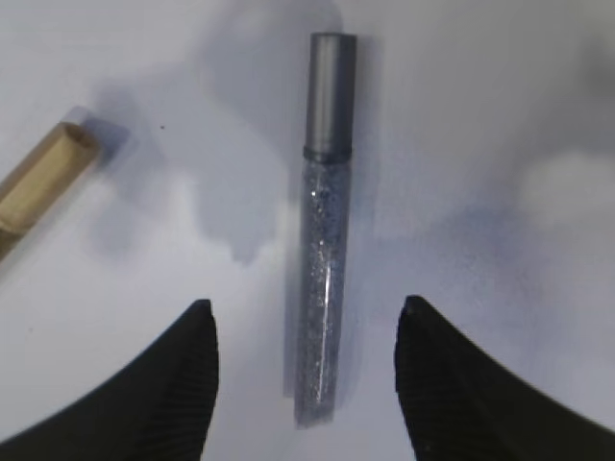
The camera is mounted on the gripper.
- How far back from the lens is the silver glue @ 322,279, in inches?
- ~5.6 in
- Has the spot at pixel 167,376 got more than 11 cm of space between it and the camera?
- No
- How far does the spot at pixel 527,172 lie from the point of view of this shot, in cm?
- ~14.3 cm
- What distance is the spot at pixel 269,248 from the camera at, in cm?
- ~14.7 cm
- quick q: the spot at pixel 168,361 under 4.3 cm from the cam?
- No
